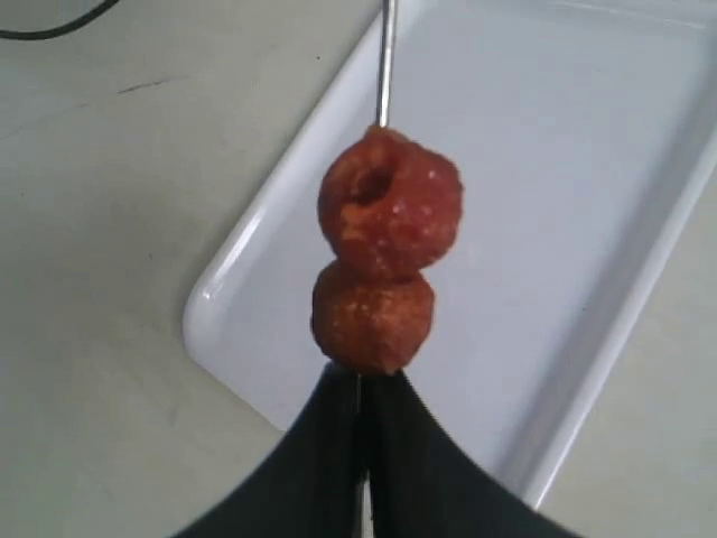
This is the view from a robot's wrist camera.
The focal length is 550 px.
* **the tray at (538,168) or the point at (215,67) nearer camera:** The tray at (538,168)
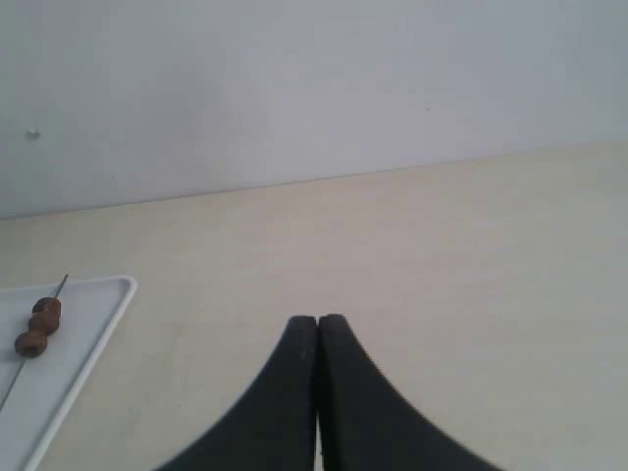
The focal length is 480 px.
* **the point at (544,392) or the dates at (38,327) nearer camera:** The point at (544,392)
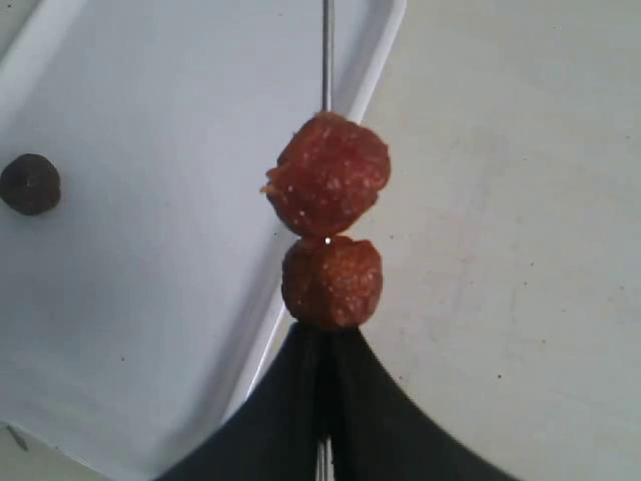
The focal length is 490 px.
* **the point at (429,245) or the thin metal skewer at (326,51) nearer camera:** The point at (429,245)
